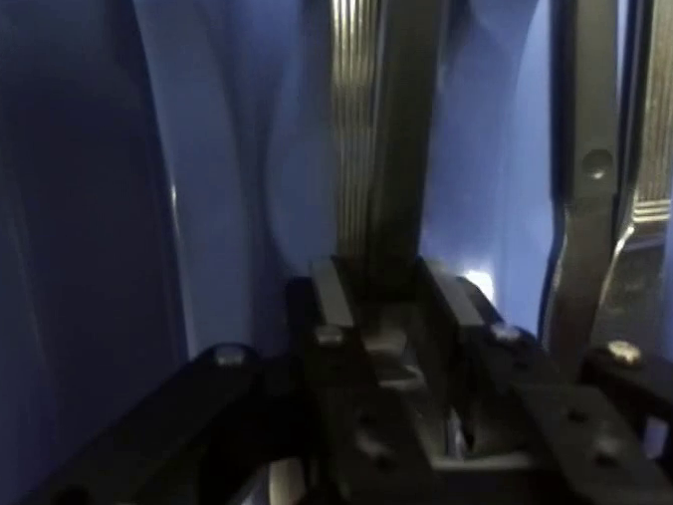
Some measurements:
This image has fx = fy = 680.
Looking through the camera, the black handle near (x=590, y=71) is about 18 cm away.
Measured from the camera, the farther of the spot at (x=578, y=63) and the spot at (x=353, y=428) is the spot at (x=578, y=63).
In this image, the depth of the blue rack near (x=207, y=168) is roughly 18 cm.
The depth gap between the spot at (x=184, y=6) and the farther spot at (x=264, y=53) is 4 cm.
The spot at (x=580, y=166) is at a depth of 19 cm.
